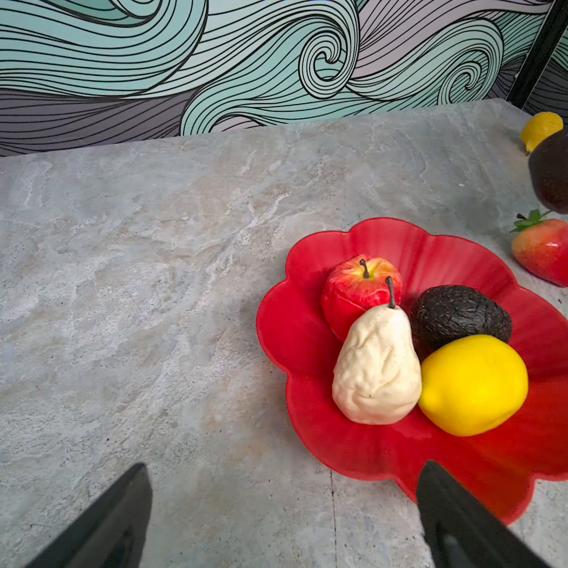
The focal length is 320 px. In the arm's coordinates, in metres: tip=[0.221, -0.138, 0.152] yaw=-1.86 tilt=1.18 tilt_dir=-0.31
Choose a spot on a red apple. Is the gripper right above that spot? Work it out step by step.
Red apple: pixel (355, 290)
Where the gripper would land: (272, 537)
Gap right in the picture ~ 0.064 m
Gap up in the picture ~ 0.144 m
Picture right, in the arm's axes = (cos(yaw), sin(yaw)) = (cos(-1.86), sin(-1.86)) = (-0.285, -0.958)
Picture up, in the arm's axes = (-sin(yaw), cos(yaw)) = (0.958, -0.285)
Move = gap right * picture right + gap up * picture up = 0.064 * (-0.285, -0.958) + 0.144 * (0.958, -0.285) = (0.120, -0.102) m
New position = tip + move = (0.221, -0.138) + (0.120, -0.102) = (0.341, -0.240) m
Length of the move = sqrt(0.120**2 + (-0.102)**2) = 0.157 m
Lined up (within 0.02 m)? 0.157 >= 0.02, so no
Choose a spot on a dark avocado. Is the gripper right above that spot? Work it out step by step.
Dark avocado: pixel (453, 312)
Where the gripper would land: (272, 537)
Gap right in the picture ~ 0.147 m
Gap up in the picture ~ 0.136 m
Picture right, in the arm's axes = (cos(yaw), sin(yaw)) = (cos(-1.86), sin(-1.86)) = (-0.285, -0.958)
Picture up, in the arm's axes = (-sin(yaw), cos(yaw)) = (0.958, -0.285)
Move = gap right * picture right + gap up * picture up = 0.147 * (-0.285, -0.958) + 0.136 * (0.958, -0.285) = (0.088, -0.180) m
New position = tip + move = (0.221, -0.138) + (0.088, -0.180) = (0.309, -0.318) m
Length of the move = sqrt(0.088**2 + (-0.180)**2) = 0.200 m
Lined up (within 0.02 m)? 0.200 >= 0.02, so no
